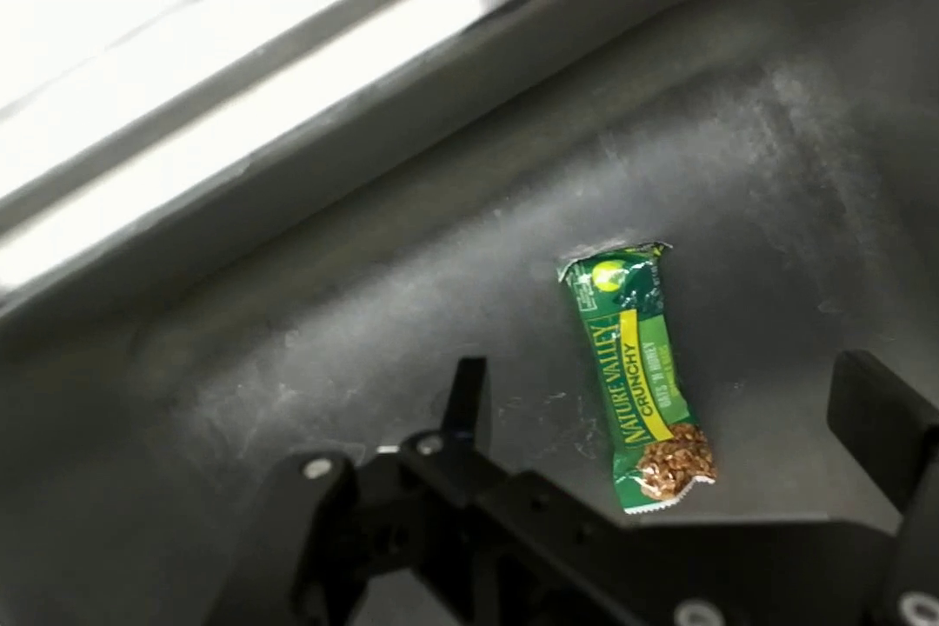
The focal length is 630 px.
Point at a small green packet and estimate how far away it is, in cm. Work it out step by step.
Position in the image: (660, 444)
Edges: (610, 250), (667, 506)
Size in pixels = sqrt((667 - 610)^2 + (506 - 250)^2) = 262 px
True size: about 12.9 cm
Depth = focal length * true size / size in pixels = 630 * 12.9 / 262 = 31.0 cm
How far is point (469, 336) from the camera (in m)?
0.311
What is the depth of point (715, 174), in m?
0.302
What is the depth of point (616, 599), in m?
0.072
